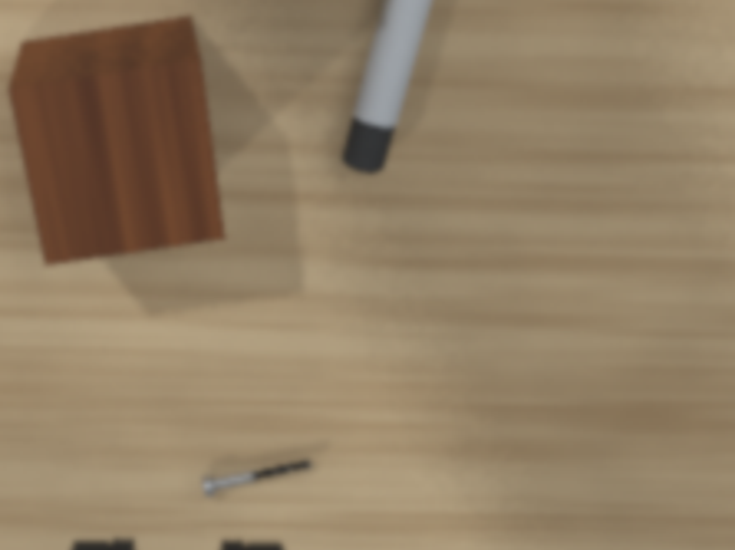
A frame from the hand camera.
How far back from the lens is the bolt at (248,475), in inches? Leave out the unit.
11
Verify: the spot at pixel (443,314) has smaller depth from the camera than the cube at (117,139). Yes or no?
No.
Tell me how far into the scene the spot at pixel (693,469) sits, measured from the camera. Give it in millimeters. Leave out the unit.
318
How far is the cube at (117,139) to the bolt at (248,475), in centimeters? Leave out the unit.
10
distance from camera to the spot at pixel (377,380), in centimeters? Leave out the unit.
29
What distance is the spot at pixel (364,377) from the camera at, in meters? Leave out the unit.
0.29
